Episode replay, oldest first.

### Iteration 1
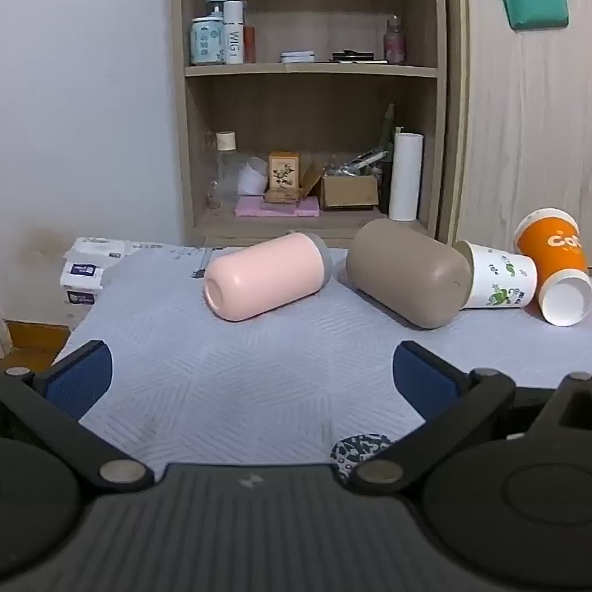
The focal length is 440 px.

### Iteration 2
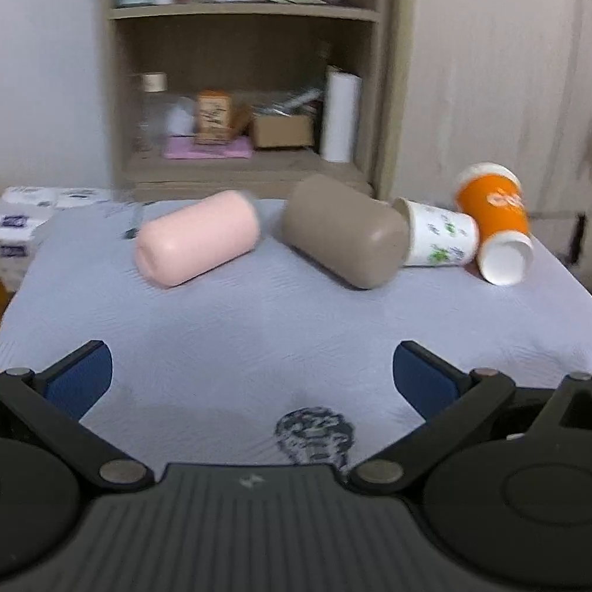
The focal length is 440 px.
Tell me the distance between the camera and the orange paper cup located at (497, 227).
38.6 cm
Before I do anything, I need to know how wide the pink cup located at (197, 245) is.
6.0 cm

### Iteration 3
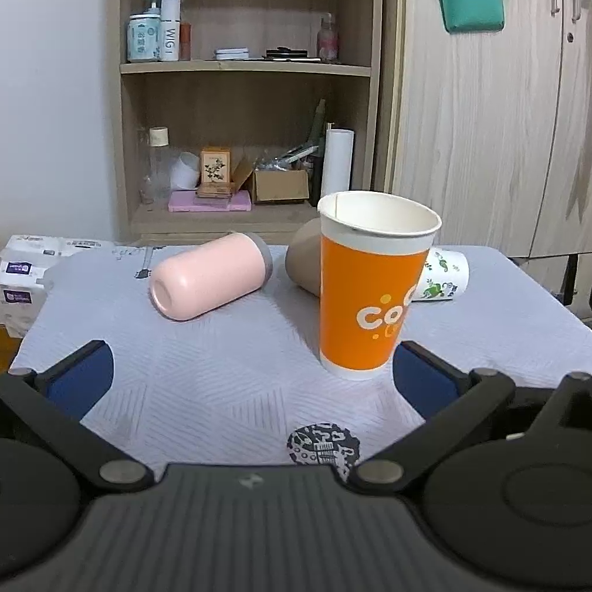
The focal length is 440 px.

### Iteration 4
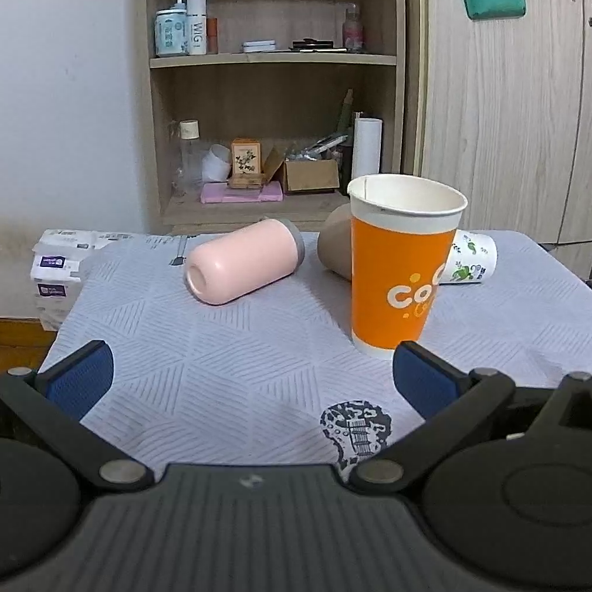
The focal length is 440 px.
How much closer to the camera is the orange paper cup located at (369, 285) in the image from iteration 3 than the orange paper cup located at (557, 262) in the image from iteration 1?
6.4 cm
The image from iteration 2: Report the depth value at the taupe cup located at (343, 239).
36.8 cm
